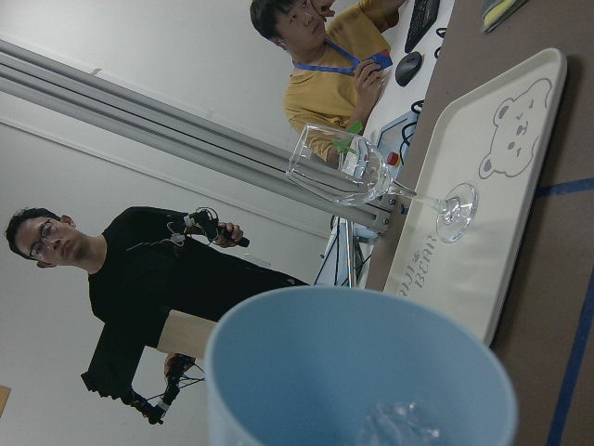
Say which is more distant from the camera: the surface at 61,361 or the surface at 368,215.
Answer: The surface at 61,361
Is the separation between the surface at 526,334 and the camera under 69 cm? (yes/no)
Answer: Yes
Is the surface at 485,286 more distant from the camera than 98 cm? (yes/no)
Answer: No
